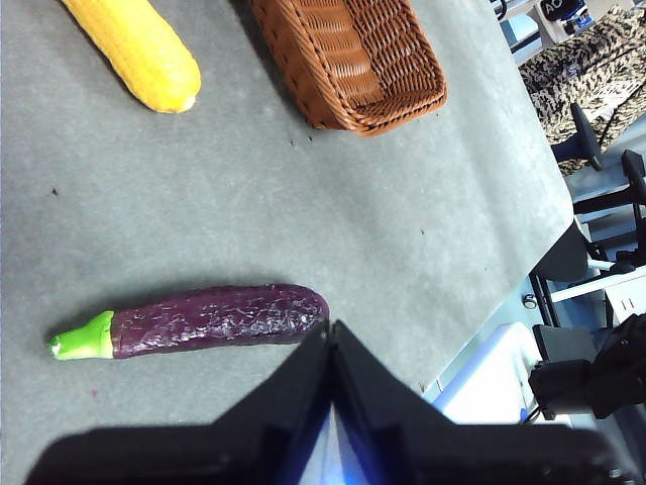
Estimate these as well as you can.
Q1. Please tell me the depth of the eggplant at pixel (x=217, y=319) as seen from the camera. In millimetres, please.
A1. Close to 261 millimetres.

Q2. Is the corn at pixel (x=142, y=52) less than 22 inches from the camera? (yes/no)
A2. Yes.

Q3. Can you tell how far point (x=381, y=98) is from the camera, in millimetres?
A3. That's 500 millimetres.

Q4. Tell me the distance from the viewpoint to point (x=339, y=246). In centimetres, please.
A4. Roughly 40 centimetres from the viewpoint.

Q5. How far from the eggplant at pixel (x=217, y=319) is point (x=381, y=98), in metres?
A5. Just about 0.33 metres.

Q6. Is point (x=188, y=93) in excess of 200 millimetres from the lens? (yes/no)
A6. Yes.

